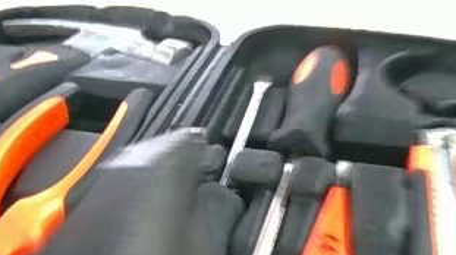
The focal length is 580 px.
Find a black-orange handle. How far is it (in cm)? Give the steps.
Position in the image: (320, 84)
Edges: (288, 94), (336, 109)
Size in pixels = sqrt((336 - 288)^2 + (109 - 94)^2) = 50 px
Physical size: about 2.3 cm
Depth = focal length * physical size / size in pixels = 580 * 2.3 / 50 = 26.7 cm
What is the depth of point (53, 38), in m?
0.308
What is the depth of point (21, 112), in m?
0.231
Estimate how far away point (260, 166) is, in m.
0.219
